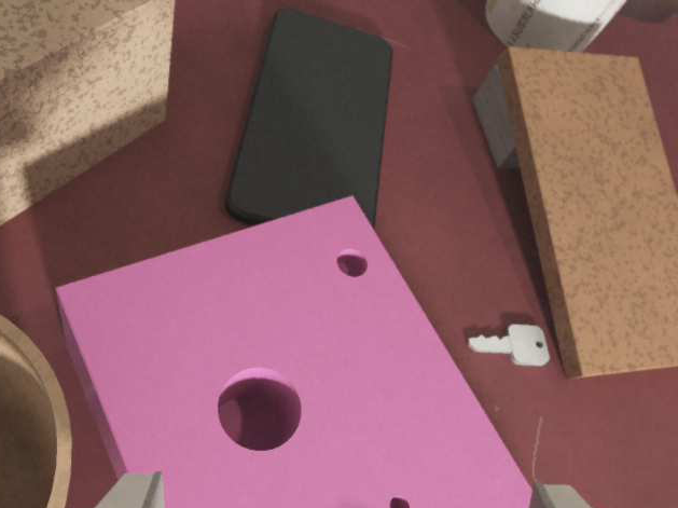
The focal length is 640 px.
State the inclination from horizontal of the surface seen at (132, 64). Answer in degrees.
90
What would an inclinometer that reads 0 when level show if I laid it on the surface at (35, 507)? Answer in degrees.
0
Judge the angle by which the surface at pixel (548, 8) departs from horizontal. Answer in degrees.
88
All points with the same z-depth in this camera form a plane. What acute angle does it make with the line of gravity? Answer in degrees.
55
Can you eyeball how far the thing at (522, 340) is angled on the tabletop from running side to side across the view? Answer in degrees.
4
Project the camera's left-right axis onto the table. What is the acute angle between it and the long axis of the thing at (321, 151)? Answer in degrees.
83
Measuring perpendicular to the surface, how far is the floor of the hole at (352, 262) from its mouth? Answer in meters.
0.010
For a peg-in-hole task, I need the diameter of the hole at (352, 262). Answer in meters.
0.012
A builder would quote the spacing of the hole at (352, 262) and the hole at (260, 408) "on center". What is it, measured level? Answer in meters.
0.065
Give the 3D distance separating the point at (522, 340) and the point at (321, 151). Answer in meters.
0.131
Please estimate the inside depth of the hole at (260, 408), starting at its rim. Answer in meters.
0.032
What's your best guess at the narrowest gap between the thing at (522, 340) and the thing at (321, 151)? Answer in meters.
0.063
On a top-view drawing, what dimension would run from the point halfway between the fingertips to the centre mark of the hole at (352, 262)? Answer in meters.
0.093
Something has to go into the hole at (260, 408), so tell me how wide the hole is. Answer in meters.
0.026
